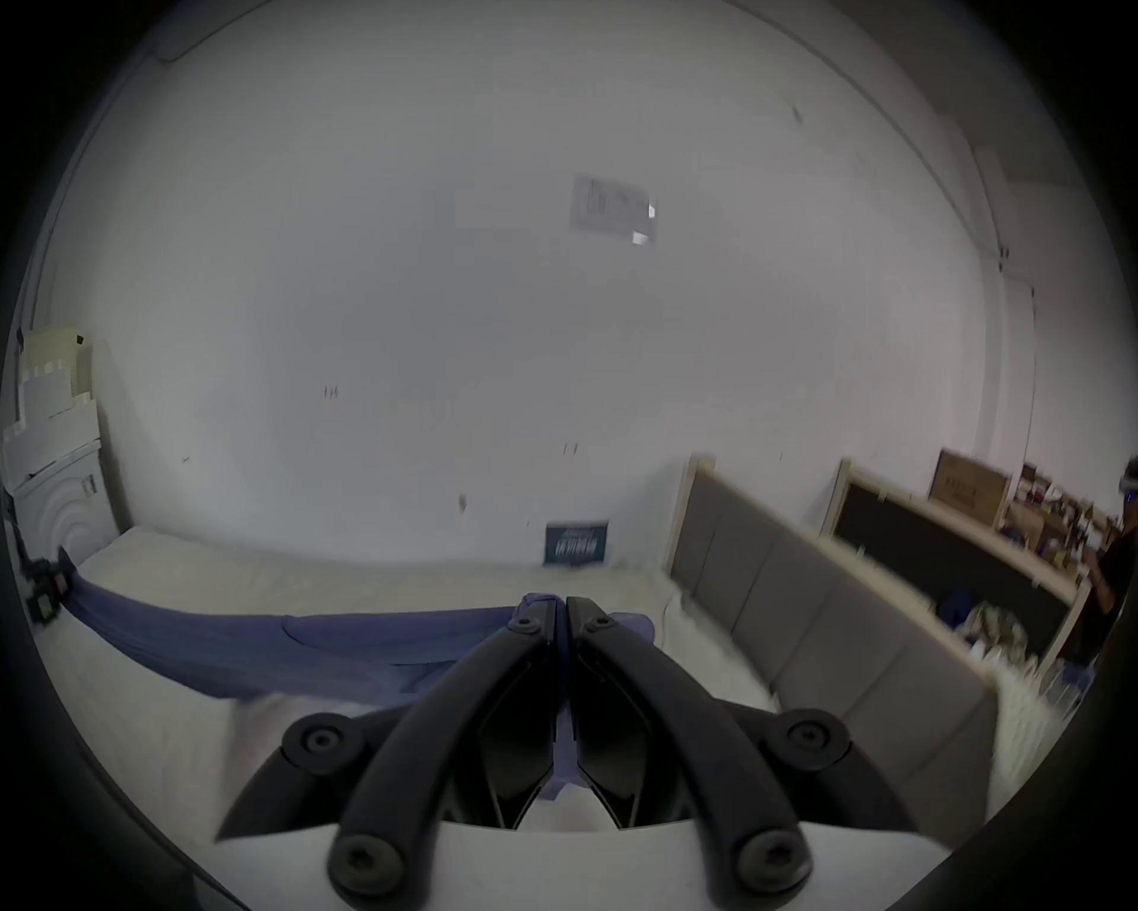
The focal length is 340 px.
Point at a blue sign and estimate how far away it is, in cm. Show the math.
Location: (571, 545)
Edges: (545, 545), (605, 543)
Size in pixels = sqrt((605 - 545)^2 + (545 - 543)^2) = 60 px
Actual size: about 17.0 cm
Distance = focal length * actual size / size in pixels = 340 * 17.0 / 60 = 96.3 cm
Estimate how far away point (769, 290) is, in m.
0.81
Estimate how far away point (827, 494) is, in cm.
111.4
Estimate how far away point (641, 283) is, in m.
0.74
